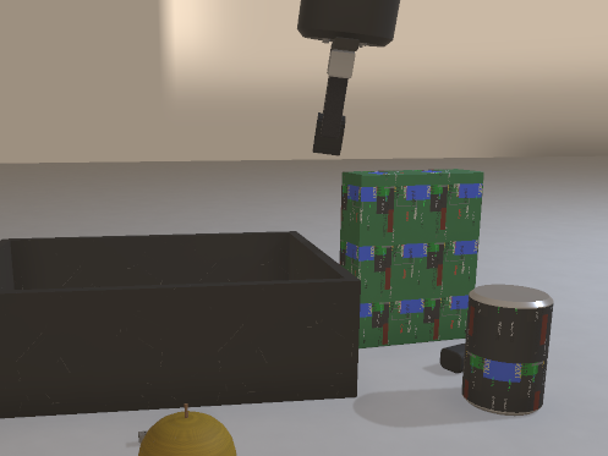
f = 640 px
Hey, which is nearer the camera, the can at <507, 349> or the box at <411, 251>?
The can

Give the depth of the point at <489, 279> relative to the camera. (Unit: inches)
~45.3 in

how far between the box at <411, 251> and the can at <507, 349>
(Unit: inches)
~8.3 in

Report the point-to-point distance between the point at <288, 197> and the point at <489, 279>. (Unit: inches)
~53.9 in

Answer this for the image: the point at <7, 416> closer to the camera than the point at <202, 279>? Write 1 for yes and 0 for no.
1

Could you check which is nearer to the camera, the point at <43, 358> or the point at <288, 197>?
The point at <43, 358>

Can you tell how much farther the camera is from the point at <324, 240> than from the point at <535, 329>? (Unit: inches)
~36.9 in

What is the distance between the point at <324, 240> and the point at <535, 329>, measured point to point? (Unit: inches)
~37.5 in

